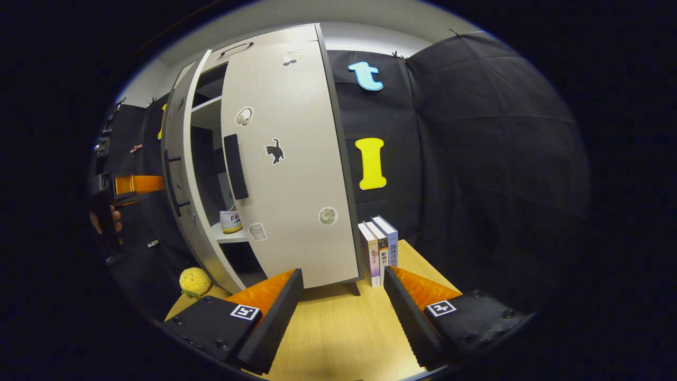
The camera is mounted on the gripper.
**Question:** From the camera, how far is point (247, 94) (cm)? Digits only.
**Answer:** 27.0

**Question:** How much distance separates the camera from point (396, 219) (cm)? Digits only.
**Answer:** 98.5

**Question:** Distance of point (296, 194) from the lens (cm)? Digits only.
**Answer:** 34.7

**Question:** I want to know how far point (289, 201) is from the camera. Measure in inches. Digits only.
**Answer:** 13.6

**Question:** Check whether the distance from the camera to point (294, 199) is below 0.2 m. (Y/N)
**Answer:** N

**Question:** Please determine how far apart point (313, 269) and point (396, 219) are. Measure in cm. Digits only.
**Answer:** 72.1

